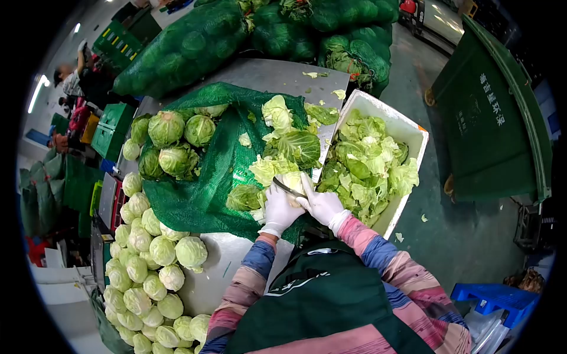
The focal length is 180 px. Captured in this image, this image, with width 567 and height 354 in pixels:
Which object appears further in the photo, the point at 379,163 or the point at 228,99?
the point at 379,163

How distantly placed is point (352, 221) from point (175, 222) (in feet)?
1.794

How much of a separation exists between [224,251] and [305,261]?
358 millimetres

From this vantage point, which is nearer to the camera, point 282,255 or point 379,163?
point 282,255

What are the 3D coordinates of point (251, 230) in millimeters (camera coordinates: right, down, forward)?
(-122, 157, 540)

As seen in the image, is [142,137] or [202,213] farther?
[142,137]

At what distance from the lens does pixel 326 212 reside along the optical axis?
0.431 m

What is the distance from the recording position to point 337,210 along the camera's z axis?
1.431 ft

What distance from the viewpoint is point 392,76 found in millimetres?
1447

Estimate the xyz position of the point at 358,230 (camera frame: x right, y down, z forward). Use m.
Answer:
(0.156, 0.118, 0.391)

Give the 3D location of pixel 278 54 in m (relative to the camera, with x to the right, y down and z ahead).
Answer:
(-0.069, -0.696, 0.826)

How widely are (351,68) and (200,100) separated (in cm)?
66.7

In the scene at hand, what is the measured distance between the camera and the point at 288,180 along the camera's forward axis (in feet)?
1.629

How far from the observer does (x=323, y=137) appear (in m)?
0.639

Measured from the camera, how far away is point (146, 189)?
50.5cm

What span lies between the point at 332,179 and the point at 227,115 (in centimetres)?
48.9

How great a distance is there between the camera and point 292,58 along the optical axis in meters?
0.853

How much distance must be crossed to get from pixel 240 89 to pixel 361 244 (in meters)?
0.661

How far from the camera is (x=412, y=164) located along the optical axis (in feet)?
2.206

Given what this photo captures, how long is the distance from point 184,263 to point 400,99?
2.036m

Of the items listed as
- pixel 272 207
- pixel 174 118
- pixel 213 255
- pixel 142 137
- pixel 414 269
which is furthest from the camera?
pixel 142 137

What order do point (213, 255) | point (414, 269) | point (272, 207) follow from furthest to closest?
point (213, 255)
point (272, 207)
point (414, 269)

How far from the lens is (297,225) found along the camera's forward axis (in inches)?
22.74
